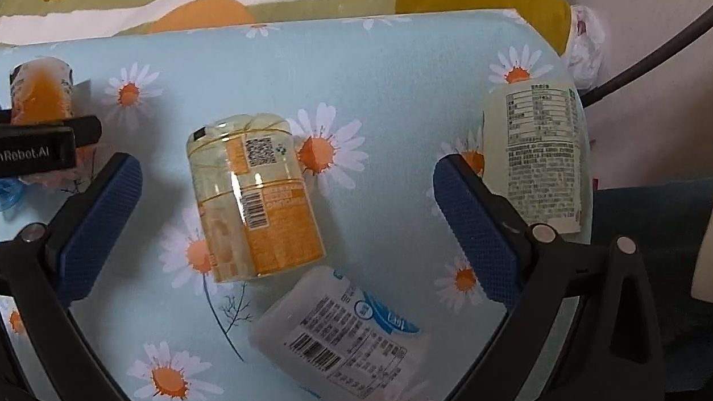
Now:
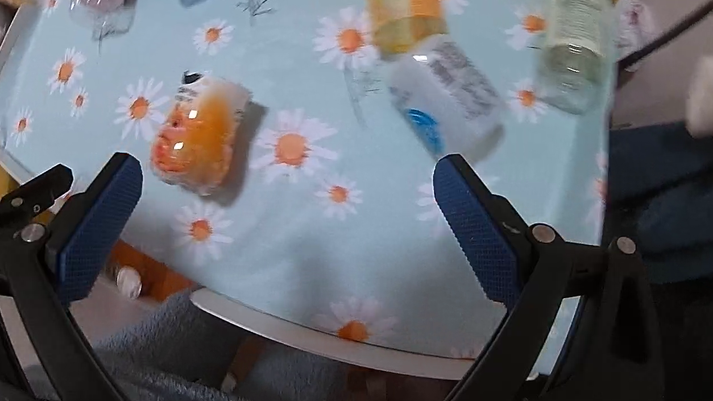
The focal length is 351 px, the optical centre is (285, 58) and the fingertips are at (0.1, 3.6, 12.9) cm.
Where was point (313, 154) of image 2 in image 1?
[194, 388]
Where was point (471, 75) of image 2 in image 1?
[362, 343]
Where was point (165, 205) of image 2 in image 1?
out of view
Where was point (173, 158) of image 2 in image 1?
out of view
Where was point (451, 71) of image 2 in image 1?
[329, 346]
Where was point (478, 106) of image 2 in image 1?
[379, 379]
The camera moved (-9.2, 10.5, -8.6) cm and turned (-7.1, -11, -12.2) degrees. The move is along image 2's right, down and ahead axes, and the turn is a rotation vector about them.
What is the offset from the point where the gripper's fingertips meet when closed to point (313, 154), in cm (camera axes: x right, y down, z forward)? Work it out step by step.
Match in image 1: (194, 388)
Lens distortion: too large to triangulate
Estimated depth: about 26.8 cm
Right of the camera: about 2.2 cm
Down from the camera: about 7.6 cm
From the fingertips = (right, down, depth) - fingertips = (2.2, 7.6, 26.8) - (0.1, 3.6, 12.9) = (2.1, 4.0, 13.9) cm
Is that point where the fingertips would close? no
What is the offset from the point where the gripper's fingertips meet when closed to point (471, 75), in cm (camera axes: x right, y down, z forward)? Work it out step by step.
Match in image 1: (362, 343)
Lens distortion: too large to triangulate
Estimated depth: about 20.7 cm
Right of the camera: about 12.2 cm
Down from the camera: about 1.1 cm
From the fingertips = (right, down, depth) - fingertips = (12.2, 1.1, 20.7) - (0.1, 3.6, 12.9) = (12.1, -2.5, 7.8) cm
Is that point where the fingertips would close? no
